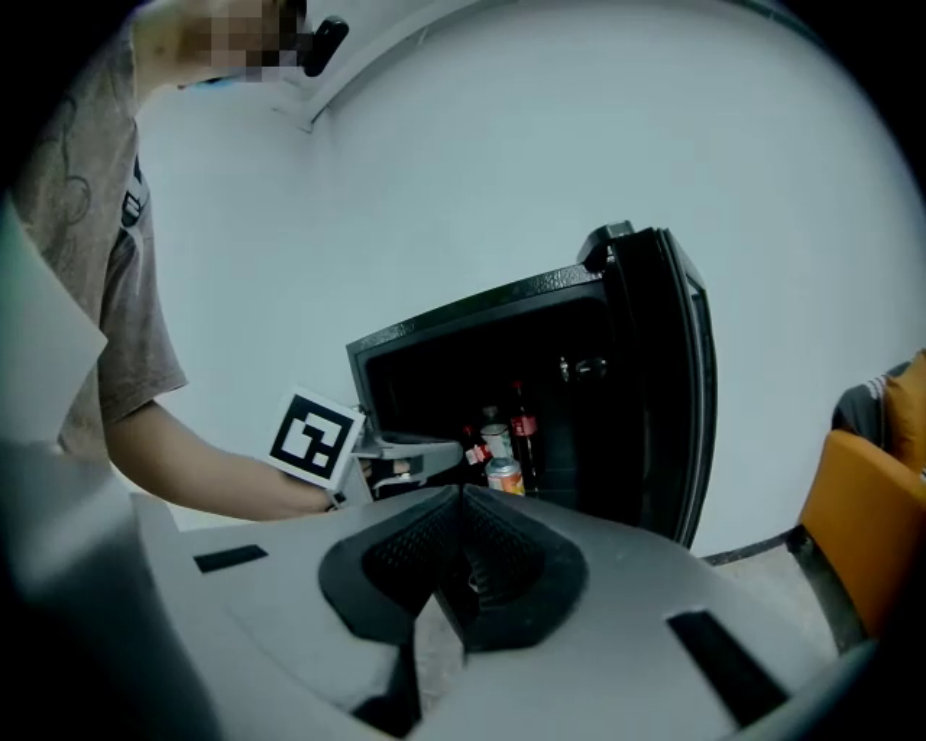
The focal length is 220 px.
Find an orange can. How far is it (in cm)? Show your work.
Position in the image: (502, 475)
Opposite edges: (486, 476), (523, 476)
Size in the image = 523 - 486 = 37 px
Physical size ≈ 6.5 cm
Depth = focal length × physical size / size in the image = 220 × 6.5 / 37 = 38.6 cm
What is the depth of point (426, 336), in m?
0.26
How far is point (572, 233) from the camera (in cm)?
48.3
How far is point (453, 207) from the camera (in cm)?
60.2
